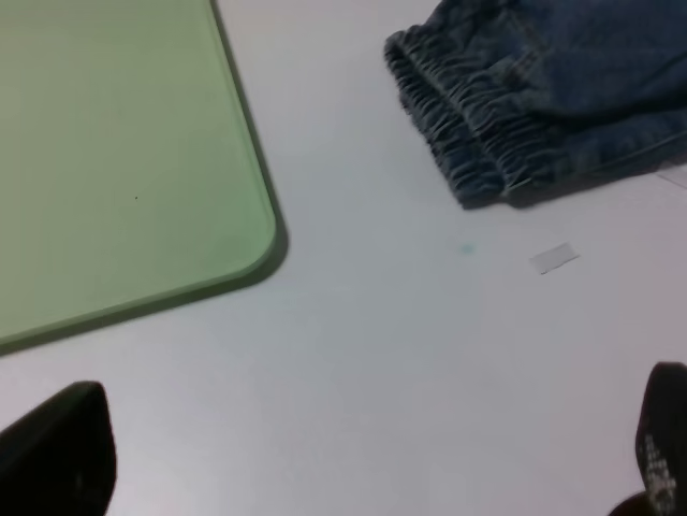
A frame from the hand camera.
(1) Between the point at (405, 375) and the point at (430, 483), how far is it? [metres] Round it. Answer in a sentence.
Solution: The straight-line distance between the point at (430, 483) and the point at (405, 375) is 0.06m.
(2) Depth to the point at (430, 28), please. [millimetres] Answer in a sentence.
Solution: From the viewpoint of this photo, the point at (430, 28) is 470mm away.
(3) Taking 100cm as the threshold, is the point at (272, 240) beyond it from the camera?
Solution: No
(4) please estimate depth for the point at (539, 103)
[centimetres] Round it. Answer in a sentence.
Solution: The camera sees the point at (539, 103) at a depth of 42cm.
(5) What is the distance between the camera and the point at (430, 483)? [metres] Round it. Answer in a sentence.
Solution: In camera coordinates, the point at (430, 483) has a depth of 0.34m.
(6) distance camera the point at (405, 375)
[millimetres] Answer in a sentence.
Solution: Looking through the camera, the point at (405, 375) is about 365mm away.
